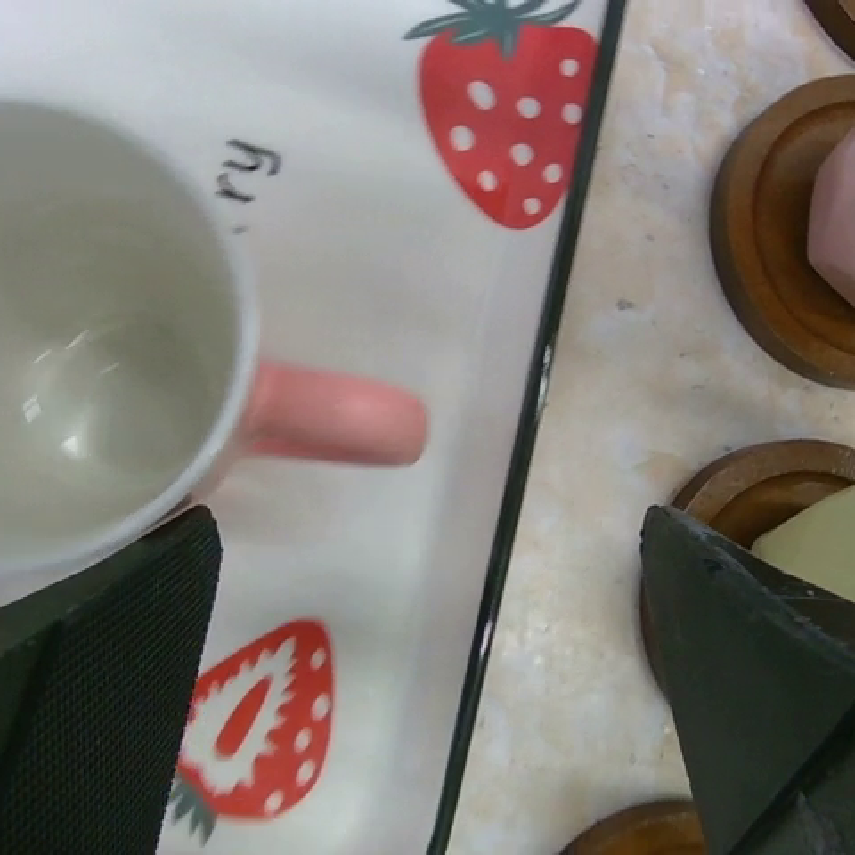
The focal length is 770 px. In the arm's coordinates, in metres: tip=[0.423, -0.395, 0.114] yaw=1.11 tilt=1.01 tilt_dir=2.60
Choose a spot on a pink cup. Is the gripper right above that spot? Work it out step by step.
Pink cup: pixel (4, 387)
Where the gripper would land: (396, 529)
Offset right in the picture ≈ -0.101 m
Offset up in the picture ≈ 0.035 m
Picture right, in the arm's axes = (cos(yaw), sin(yaw)) = (cos(1.11), sin(1.11)) = (0.445, 0.896)
Picture up, in the arm's axes = (-sin(yaw), cos(yaw)) = (-0.896, 0.445)
Move = offset right × picture right + offset up × picture up = -0.101 × (0.445, 0.896) + 0.035 × (-0.896, 0.445) = (-0.076, -0.075) m
Goal = tip + move = (0.423, -0.395) + (-0.076, -0.075) = (0.347, -0.470) m
Length of the move = √((-0.076)² + (-0.075)²) = 0.107 m
Lined up (within 0.02 m)? 0.107 ≥ 0.02, so no
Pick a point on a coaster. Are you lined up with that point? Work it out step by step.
Coaster: pixel (843, 351)
Where the gripper would land: (396, 529)
Offset right in the picture ≈ 0.150 m
Offset up in the picture ≈ 0.059 m
Picture right, in the arm's axes = (cos(yaw), sin(yaw)) = (cos(1.11), sin(1.11)) = (0.445, 0.896)
Picture up, in the arm's axes = (-sin(yaw), cos(yaw)) = (-0.896, 0.445)
Move = offset right × picture right + offset up × picture up = 0.150 × (0.445, 0.896) + 0.059 × (-0.896, 0.445) = (0.014, 0.161) m
Goal = tip + move = (0.423, -0.395) + (0.014, 0.161) = (0.437, -0.234) m
Length of the move = √(0.014² + 0.161²) = 0.162 m
Lined up (within 0.02 m)? 0.162 ≥ 0.02, so no
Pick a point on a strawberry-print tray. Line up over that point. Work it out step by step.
Strawberry-print tray: pixel (376, 123)
Where the gripper would land: (396, 529)
Offset right in the picture ≈ -0.008 m
Offset up in the picture ≈ 0.128 m
Picture right, in the arm's axes = (cos(yaw), sin(yaw)) = (cos(1.11), sin(1.11)) = (0.445, 0.896)
Picture up, in the arm's axes = (-sin(yaw), cos(yaw)) = (-0.896, 0.445)
Move = offset right × picture right + offset up × picture up = -0.008 × (0.445, 0.896) + 0.128 × (-0.896, 0.445) = (-0.118, 0.050) m
Goal = tip + move = (0.423, -0.395) + (-0.118, 0.050) = (0.305, -0.345) m
Length of the move = √((-0.118)² + 0.050²) = 0.128 m
Lined up before the move (within 0.02 m)? 0.128 ≥ 0.02, so no
